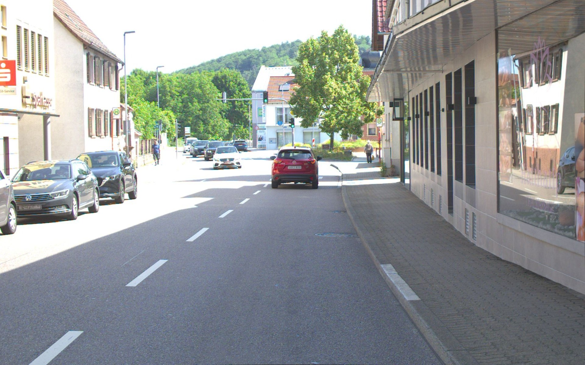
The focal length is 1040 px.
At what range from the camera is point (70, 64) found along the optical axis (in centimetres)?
4947

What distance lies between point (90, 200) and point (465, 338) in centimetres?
1859

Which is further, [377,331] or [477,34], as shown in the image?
[477,34]

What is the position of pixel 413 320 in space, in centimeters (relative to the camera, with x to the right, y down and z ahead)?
(116, 133, 982)

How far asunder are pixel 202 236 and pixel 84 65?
3241cm

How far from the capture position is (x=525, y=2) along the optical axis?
9.92m

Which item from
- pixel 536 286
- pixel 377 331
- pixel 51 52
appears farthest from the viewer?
pixel 51 52

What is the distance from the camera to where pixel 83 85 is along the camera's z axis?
49.6 meters

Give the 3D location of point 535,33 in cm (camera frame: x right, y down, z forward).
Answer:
(313, -185, 1336)

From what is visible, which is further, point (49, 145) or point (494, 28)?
point (49, 145)

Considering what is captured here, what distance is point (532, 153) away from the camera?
540 inches

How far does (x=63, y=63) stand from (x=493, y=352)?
3599cm

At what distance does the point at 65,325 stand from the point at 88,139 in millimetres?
40799

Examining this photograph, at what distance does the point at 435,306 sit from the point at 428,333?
1.25 meters

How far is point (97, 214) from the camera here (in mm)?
26197

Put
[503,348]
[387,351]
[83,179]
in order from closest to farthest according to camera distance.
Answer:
[503,348]
[387,351]
[83,179]

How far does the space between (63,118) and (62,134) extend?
294 inches

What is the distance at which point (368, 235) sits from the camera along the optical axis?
18.6 metres

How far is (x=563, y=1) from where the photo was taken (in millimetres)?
9928

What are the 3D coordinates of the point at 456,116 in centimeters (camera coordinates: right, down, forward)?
(327, -123, 2054)

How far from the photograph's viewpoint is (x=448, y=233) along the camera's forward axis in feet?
59.2

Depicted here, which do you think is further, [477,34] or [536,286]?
[477,34]

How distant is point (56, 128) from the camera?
49624mm
